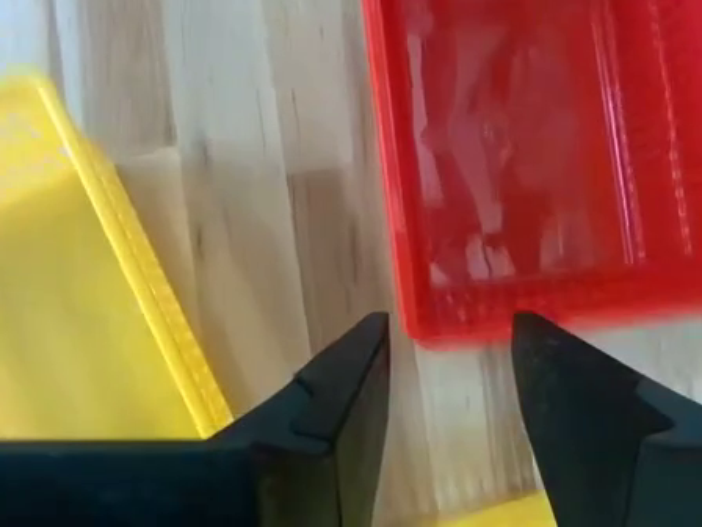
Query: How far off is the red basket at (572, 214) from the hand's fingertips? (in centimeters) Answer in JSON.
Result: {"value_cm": 13.7}
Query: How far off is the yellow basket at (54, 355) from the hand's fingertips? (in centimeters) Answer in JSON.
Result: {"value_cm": 19.0}
